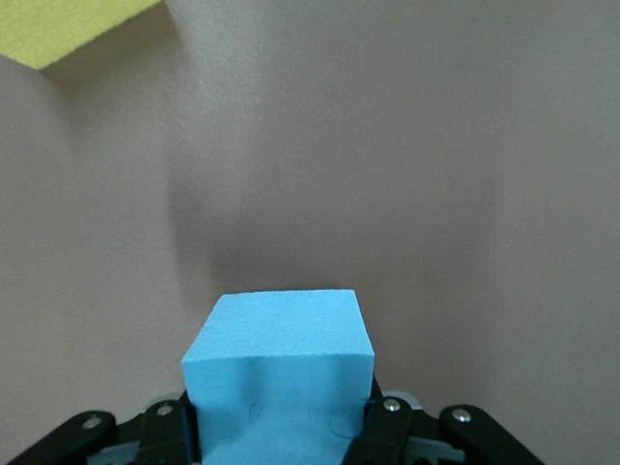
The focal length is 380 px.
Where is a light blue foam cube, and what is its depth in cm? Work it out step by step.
Pixel: (278, 362)
Edge pixels: (184, 377), (371, 377)
Size in pixels = 371 - 184 = 187 px
Actual size ≈ 5.7 cm
Distance = focal length * actual size / size in pixels = 380 * 5.7 / 187 = 11.6 cm
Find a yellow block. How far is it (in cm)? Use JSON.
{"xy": [42, 31], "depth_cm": 13.7}
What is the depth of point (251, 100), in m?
0.16
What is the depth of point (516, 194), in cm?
17.4
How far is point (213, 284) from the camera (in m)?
0.17
